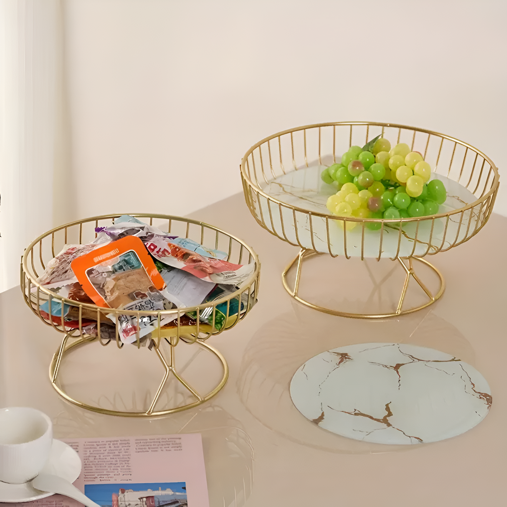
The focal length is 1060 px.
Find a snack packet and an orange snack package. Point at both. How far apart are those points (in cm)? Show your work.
Snack packet: pixel (153, 232), depth ≈ 109.5 cm
Orange snack package: pixel (120, 274), depth ≈ 103.6 cm
Offset across the image ≈ 5.0 cm
Depth offset = 109.5 - 103.6 = 5.9 cm
Straight-line distance = √(offset across the image² + depth offset²) = √(5.0² + 5.9²) = 7.7 cm
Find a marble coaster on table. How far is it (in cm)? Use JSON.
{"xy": [390, 393], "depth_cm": 111.0}
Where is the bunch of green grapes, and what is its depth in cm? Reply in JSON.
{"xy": [383, 184], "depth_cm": 132.0}
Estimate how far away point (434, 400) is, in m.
1.100
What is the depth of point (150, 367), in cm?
113.8
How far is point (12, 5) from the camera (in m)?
1.653
